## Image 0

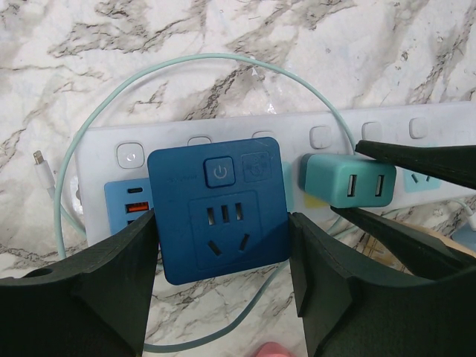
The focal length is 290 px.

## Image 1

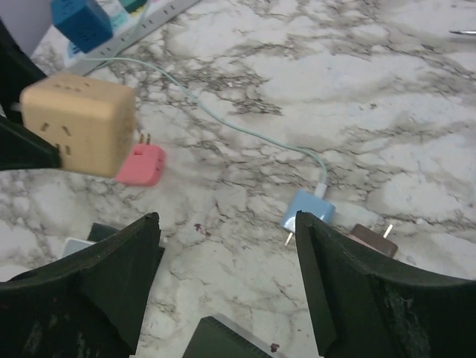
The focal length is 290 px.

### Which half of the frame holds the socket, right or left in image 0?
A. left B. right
B. right

